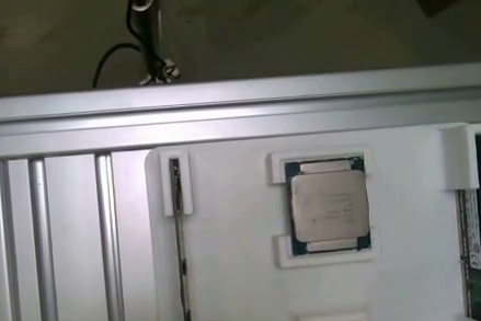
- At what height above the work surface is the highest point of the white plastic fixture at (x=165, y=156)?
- 3.2cm
